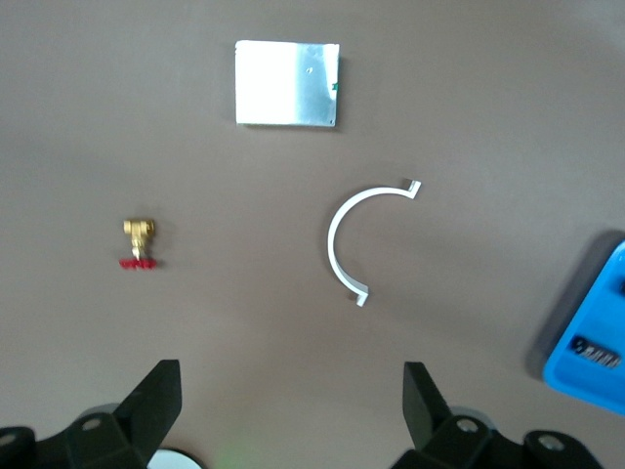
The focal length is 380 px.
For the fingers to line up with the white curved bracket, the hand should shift six centimetres right.
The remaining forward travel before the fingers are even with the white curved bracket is forty centimetres.
